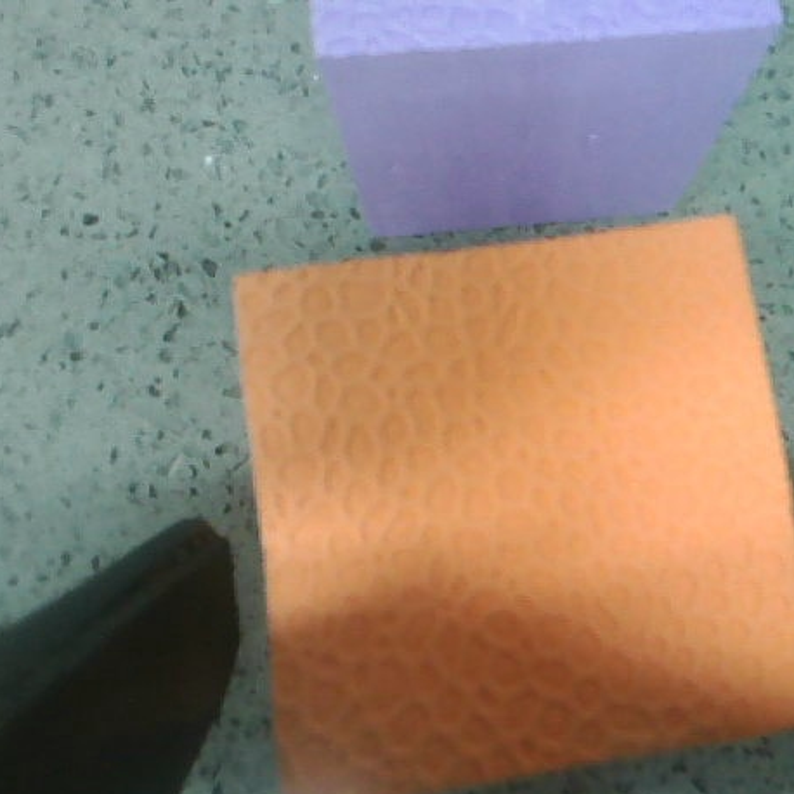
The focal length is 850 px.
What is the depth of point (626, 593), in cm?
9.7
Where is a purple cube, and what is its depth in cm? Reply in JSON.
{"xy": [491, 113], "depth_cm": 12.5}
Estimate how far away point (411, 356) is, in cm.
10.2
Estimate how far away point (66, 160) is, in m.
0.170
